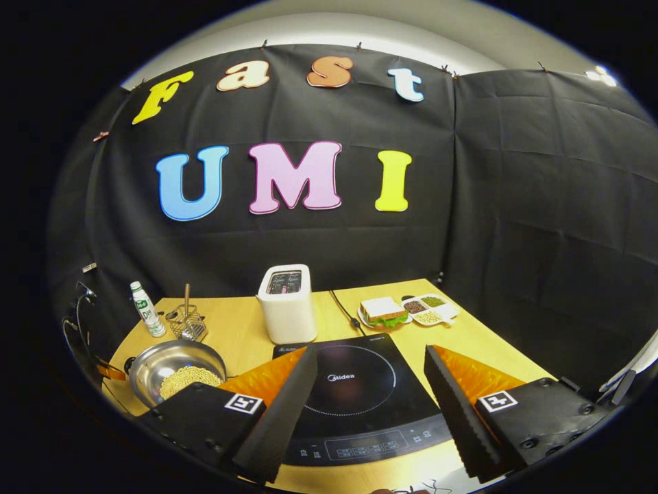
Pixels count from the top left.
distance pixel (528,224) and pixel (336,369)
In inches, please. 38.1 in
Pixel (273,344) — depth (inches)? 21.9 in
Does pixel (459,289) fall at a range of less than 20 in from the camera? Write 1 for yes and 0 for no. 0
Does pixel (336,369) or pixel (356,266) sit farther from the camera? pixel (356,266)
